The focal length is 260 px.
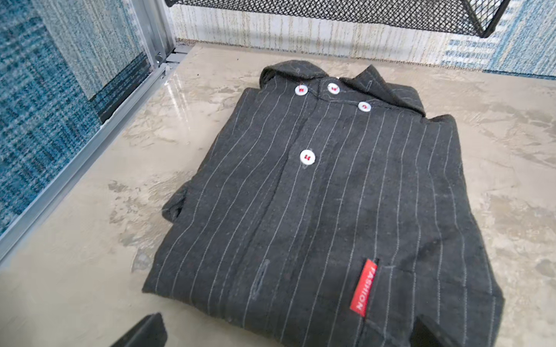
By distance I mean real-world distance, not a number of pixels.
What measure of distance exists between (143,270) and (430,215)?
0.198 metres

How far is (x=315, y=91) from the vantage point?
0.235m

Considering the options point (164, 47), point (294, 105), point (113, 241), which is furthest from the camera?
point (164, 47)

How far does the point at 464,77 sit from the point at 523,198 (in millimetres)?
199

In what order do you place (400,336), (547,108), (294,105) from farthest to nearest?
(547,108)
(294,105)
(400,336)

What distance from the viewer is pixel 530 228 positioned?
0.655 ft

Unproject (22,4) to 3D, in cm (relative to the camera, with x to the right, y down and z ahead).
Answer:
(-24.0, -14.9, 25.2)

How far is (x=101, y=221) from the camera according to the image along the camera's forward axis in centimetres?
20.6

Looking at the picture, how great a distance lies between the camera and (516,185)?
8.97 inches

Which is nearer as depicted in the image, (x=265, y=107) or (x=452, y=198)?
(x=452, y=198)

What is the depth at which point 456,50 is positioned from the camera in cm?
37.2

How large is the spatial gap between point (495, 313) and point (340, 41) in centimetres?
37.1

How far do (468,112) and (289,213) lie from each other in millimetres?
272

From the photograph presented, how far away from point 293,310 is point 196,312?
72mm

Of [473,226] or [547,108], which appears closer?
[473,226]

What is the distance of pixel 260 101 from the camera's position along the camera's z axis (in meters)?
0.237

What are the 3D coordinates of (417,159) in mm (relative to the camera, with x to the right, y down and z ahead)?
(110, -10, 199)

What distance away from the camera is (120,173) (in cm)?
23.9

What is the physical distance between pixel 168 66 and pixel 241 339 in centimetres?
35.3

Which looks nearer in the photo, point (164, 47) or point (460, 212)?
point (460, 212)

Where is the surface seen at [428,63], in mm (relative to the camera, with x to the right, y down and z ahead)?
(230, -157, 389)

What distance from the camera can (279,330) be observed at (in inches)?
5.13

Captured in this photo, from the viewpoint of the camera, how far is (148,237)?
19.8cm
